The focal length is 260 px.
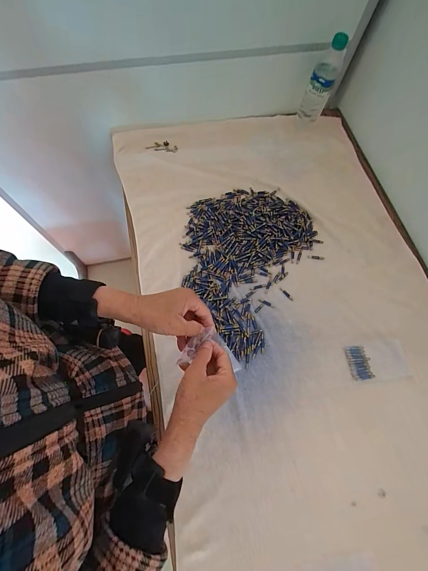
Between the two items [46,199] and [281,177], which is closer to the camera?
[281,177]

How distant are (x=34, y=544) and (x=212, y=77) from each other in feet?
2.912

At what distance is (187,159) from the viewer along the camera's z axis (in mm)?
721

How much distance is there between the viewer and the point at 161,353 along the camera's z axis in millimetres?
540

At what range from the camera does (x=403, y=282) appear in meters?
0.600

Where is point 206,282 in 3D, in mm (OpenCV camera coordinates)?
(-17, -8, 592)

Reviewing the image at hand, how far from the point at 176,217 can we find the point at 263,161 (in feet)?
0.964

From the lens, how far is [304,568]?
1.398 ft

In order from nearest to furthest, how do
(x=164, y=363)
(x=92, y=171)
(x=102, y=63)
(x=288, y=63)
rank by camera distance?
1. (x=164, y=363)
2. (x=102, y=63)
3. (x=288, y=63)
4. (x=92, y=171)

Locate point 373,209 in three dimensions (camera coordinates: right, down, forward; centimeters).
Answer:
(41.1, -19.5, 67.6)

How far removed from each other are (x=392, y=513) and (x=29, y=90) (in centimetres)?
116.0

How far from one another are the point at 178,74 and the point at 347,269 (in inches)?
25.35

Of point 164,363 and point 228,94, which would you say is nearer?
point 164,363

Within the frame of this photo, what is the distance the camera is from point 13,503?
0.480ft

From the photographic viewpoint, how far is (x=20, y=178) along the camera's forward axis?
0.869m

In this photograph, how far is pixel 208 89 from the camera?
72.7 cm

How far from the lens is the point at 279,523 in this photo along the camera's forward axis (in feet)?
1.467

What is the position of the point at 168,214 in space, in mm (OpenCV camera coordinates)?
(-116, -178, 662)

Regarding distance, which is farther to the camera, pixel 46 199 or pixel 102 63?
pixel 46 199

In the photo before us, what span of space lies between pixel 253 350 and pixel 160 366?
0.637 ft

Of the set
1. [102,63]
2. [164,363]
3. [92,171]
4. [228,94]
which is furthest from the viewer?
[92,171]

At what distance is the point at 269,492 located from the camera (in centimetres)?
46.4

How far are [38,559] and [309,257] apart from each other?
2.071 feet
